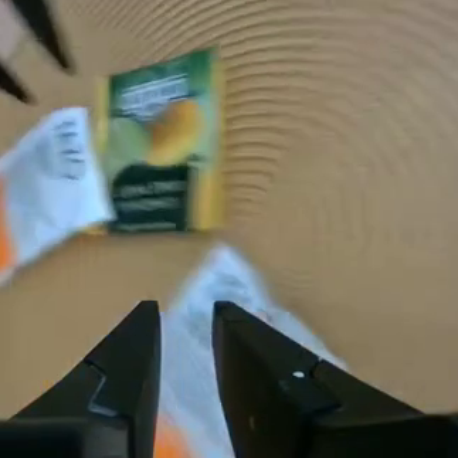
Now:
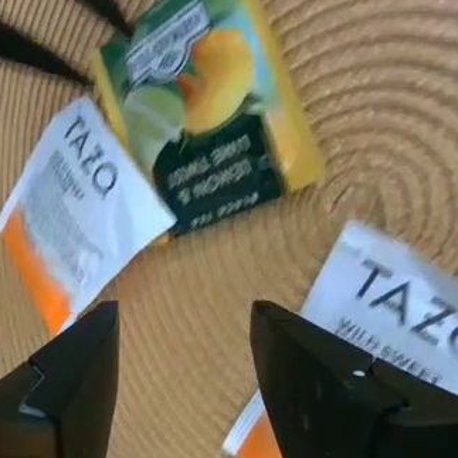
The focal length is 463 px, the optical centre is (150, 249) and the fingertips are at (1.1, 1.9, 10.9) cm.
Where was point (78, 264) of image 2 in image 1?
[34, 228]
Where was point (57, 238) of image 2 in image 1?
[23, 203]
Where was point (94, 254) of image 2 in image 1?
[47, 224]
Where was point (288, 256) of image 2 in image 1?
[182, 270]
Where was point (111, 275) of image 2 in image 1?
[53, 244]
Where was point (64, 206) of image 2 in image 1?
[38, 180]
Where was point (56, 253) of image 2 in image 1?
[19, 213]
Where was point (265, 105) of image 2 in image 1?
[201, 165]
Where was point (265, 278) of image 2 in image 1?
[162, 282]
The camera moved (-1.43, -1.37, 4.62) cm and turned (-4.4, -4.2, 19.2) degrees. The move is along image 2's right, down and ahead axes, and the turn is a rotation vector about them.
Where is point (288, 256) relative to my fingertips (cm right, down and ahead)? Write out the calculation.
In image 1: (182, 270)
Lens distortion: small
Corrected for the turn = (182, 270) rotated by (4.4, 4.2, -19.2) degrees = (215, 218)
Disparity in x = 215 - 288 = -73 px
Pixels from centre = 215 - 150 = 65 px
Depth = (focal length * move right - pixels from centre * move ahead) / disparity = (463 * (-1.43) - 65 * 4.62) / (-73) = (-662.09 - 300.3) / (-73) = -962.39 / (-73) = 13.2 cm
Right of the camera = (x - centre x) * depth / focal length = (288 - 150) * 13.2 / 463 = 3.9 cm
Down from the camera = (y - centre y) * depth / focal length = (256 - 249) * 13.2 / 463 = 0.2 cm
Offset = (right, down, depth) - fingertips = (3.9, 0.2, 13.2) - (1.1, 1.9, 10.9) = (2.8, -1.7, 2.3) cm
Is that point where the fingertips would close? no
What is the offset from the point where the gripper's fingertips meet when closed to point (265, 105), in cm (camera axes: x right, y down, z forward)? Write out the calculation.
In image 1: (201, 165)
Lens distortion: small
Corrected for the turn = (201, 165) rotated by (4.4, 4.2, -19.2) degrees = (199, 109)
Disparity in x = 199 - 265 = -66 px
Pixels from centre = 199 - 150 = 49 px
Depth = (focal length * move right - pixels from centre * move ahead) / disparity = (463 * (-1.43) - 49 * 4.62) / (-66) = (-662.09 - 226.38) / (-66) = -888.47 / (-66) = 13.5 cm
Right of the camera = (x - centre x) * depth / focal length = (265 - 150) * 13.5 / 463 = 3.4 cm
Down from the camera = (y - centre y) * depth / focal length = (105 - 249) * 13.5 / 463 = -4.2 cm
Offset = (right, down, depth) - fingertips = (3.4, -4.2, 13.5) - (1.1, 1.9, 10.9) = (2.3, -6.1, 2.6) cm
Is that point where the fingertips would close? no
